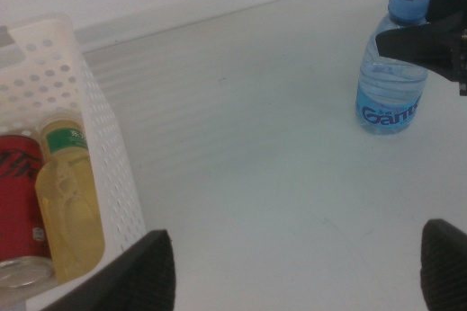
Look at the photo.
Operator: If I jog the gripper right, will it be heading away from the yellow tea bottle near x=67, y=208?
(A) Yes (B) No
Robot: (A)
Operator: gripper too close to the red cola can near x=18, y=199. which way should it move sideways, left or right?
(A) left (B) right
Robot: (B)
